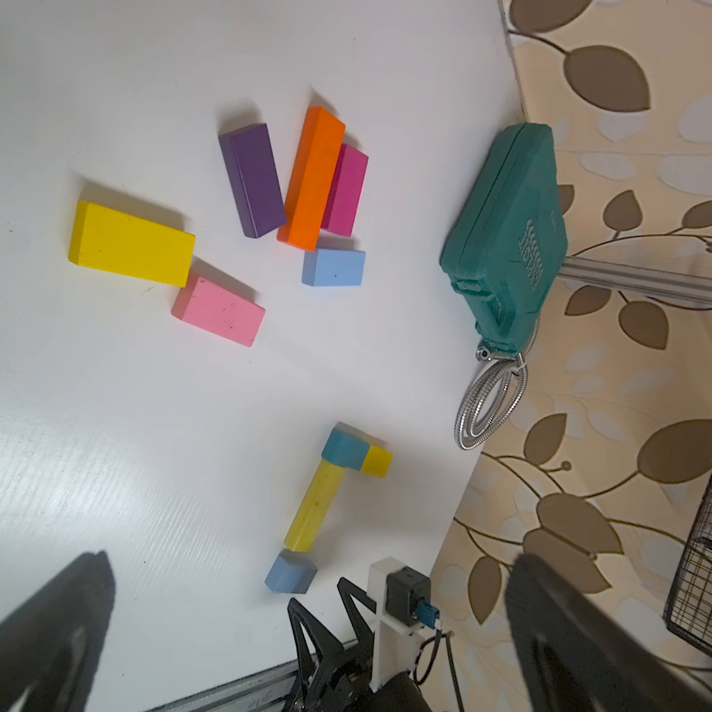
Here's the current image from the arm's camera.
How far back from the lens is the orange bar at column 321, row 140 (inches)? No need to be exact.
11 in
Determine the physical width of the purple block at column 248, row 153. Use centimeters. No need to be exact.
3 cm
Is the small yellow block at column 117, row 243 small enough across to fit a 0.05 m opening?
Yes
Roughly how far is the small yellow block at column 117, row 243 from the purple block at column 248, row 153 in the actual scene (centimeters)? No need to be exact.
9 cm
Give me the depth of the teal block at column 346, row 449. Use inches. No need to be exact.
16 in
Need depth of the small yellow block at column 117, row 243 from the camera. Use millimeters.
212 mm
